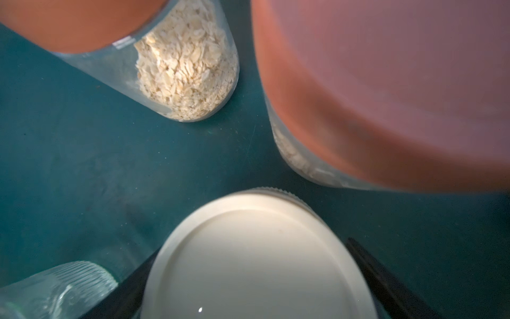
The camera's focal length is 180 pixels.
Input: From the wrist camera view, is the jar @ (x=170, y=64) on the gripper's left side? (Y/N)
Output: Y
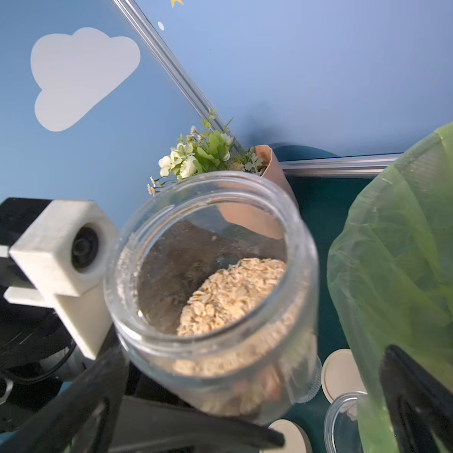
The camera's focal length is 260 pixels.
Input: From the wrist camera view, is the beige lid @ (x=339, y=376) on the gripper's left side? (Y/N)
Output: N
